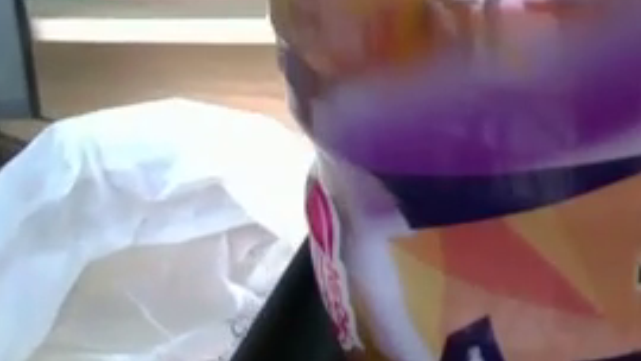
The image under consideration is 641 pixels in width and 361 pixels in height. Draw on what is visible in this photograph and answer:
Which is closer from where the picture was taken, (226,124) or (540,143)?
(540,143)

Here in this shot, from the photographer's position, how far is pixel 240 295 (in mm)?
571

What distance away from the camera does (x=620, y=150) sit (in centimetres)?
5.9

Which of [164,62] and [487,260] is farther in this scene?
[164,62]

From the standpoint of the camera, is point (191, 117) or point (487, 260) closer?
point (487, 260)

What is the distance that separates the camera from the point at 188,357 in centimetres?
51.6

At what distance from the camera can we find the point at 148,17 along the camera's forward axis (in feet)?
2.216

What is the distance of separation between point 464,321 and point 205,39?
0.597m

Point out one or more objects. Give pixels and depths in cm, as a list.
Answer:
- bottle (613, 160): 6.0 cm
- bag (43, 352): 52.2 cm

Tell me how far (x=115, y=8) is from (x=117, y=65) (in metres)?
0.088

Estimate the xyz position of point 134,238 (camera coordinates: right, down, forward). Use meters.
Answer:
(-0.131, 0.043, 0.603)

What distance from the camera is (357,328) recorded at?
0.083 meters

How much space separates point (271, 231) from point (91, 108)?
34.8 centimetres

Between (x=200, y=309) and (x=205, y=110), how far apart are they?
138 millimetres

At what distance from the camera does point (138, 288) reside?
585 mm

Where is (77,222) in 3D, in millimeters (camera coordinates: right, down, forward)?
(-160, 30, 574)

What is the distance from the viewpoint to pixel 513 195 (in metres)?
0.064

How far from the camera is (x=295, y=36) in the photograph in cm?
7.3
